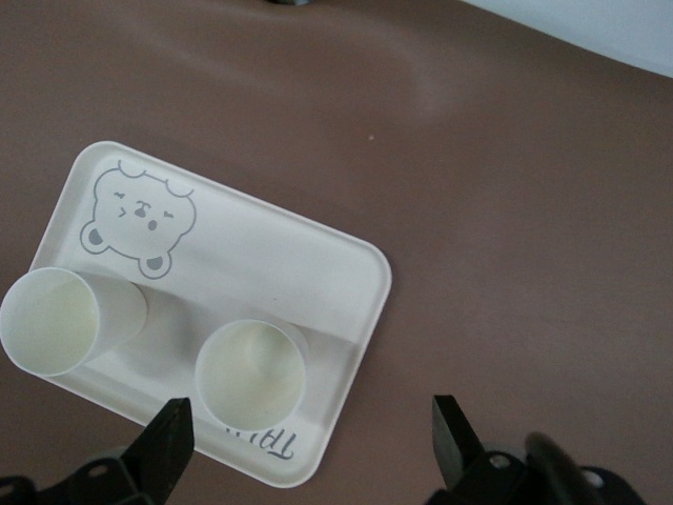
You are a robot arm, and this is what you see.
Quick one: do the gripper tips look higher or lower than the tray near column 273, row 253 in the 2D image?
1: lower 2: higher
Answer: 1
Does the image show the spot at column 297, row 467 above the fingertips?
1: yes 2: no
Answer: 2
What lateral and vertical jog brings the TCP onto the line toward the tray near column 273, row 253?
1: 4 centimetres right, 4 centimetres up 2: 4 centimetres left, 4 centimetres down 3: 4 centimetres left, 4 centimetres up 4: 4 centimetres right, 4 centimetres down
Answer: 3
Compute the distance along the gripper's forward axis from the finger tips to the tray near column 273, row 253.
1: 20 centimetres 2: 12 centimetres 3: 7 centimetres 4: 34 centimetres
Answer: 1
